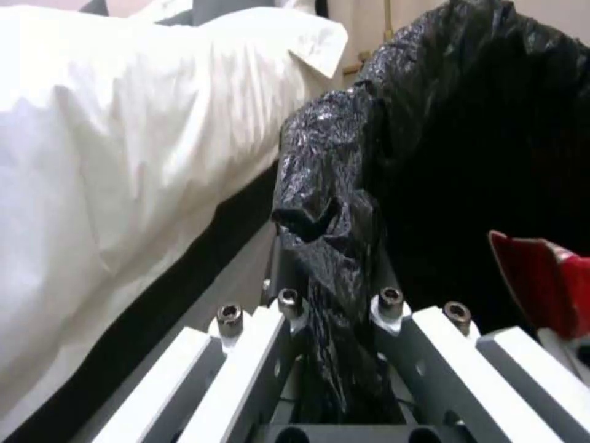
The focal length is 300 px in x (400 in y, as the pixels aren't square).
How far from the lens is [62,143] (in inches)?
12.07

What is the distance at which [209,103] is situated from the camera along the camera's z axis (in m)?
0.511

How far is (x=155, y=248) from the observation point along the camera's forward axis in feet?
1.393

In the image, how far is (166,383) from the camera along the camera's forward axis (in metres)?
0.071

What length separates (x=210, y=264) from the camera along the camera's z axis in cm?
60.1

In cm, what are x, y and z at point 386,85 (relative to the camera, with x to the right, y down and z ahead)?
(3.8, -4.4, 12.6)

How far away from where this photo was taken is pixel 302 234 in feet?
0.346

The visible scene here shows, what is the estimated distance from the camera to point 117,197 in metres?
0.357

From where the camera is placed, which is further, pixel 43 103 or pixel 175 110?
pixel 175 110

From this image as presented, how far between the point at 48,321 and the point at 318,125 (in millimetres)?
308

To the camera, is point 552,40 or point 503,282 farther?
point 503,282

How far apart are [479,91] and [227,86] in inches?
19.64

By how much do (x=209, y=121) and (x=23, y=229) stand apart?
285mm

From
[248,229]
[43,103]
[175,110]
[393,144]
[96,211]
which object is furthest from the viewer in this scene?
[248,229]

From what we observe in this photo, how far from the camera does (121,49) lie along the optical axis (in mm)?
393

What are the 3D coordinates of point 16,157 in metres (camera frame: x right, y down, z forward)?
(-0.257, -0.046, 0.273)

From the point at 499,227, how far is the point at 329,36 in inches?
30.00

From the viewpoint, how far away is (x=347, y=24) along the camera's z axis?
1.340 meters

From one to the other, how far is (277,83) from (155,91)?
0.377 metres

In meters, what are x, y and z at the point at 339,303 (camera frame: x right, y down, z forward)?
(0.013, 0.018, 0.090)

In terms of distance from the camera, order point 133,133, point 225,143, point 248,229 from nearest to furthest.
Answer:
point 133,133 → point 225,143 → point 248,229

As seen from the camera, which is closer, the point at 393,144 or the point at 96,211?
the point at 393,144

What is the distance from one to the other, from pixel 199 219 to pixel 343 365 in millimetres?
458
